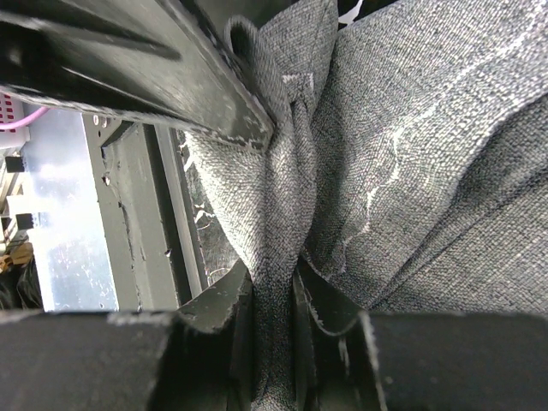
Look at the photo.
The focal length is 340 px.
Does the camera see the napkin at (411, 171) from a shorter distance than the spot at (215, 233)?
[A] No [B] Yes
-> B
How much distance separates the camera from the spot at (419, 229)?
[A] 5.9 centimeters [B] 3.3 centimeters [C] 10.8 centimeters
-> C
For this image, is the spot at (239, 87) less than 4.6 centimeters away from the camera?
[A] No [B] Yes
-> A
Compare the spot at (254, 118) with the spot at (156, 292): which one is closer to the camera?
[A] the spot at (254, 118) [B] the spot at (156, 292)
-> A
